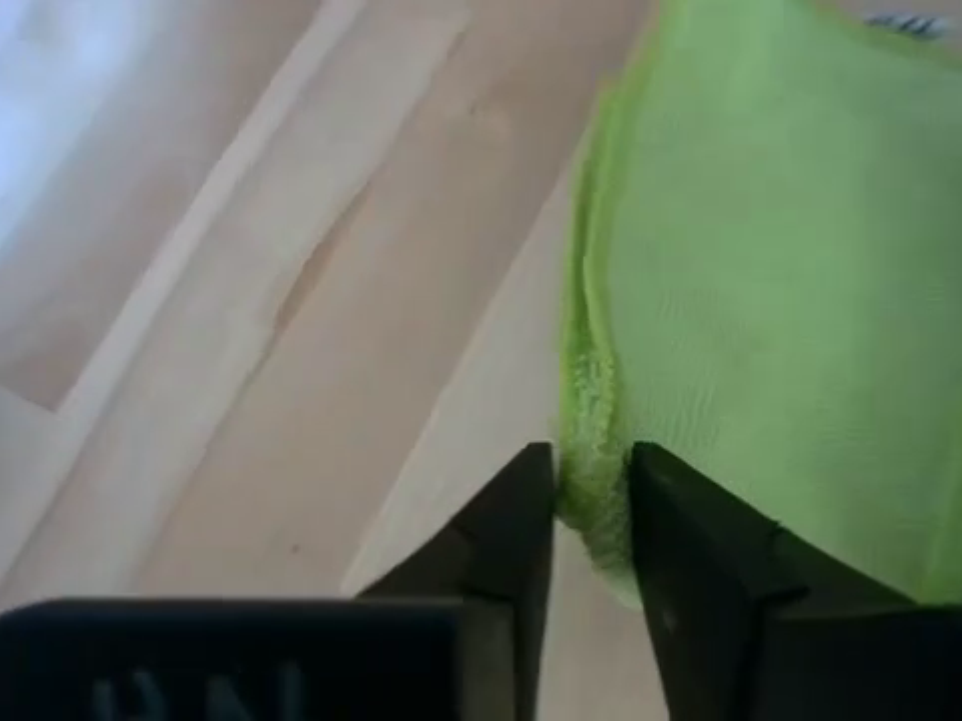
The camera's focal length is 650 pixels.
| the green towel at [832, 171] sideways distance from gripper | right by 6 cm |
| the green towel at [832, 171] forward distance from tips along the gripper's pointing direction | 6 cm |
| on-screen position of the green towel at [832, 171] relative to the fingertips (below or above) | above |
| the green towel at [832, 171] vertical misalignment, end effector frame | up by 5 cm |
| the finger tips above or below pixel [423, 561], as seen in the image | above |
